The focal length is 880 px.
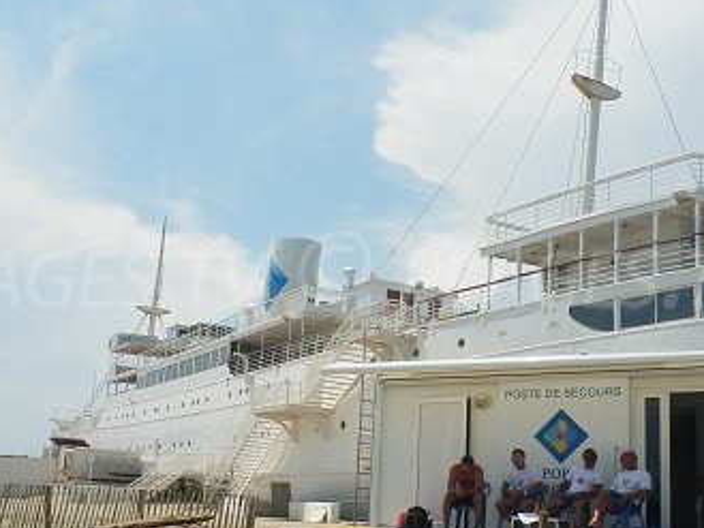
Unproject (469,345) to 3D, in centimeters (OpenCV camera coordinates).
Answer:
(261, 181, 1940)

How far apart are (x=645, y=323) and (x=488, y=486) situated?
470 centimetres

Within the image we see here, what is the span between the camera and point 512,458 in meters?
12.9

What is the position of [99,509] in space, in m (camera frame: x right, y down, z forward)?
(-4.85, 4.75, 17.03)

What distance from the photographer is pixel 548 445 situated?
13027mm

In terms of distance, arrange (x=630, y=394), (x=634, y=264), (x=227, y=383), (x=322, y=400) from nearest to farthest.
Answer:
(x=630, y=394)
(x=634, y=264)
(x=322, y=400)
(x=227, y=383)

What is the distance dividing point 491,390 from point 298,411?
363 inches

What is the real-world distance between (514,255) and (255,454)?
9564mm

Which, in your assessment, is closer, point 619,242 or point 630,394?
point 630,394

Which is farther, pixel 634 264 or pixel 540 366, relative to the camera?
pixel 634 264

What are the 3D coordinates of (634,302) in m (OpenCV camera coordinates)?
(5.25, 0.72, 16.18)

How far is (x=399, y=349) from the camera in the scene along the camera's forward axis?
21772mm

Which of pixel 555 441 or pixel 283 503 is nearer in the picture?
pixel 555 441

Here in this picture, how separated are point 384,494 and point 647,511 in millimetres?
4387

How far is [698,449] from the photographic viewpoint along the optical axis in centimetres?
1255

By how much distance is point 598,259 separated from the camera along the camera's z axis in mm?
18456

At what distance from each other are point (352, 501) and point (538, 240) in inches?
301

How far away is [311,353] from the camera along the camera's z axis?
27.7 meters

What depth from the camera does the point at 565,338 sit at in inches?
672

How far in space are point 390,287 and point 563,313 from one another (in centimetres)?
1057

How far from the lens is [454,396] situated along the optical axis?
1408 centimetres

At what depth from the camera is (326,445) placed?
22.2 meters

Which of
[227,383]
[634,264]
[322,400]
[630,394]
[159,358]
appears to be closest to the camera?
[630,394]
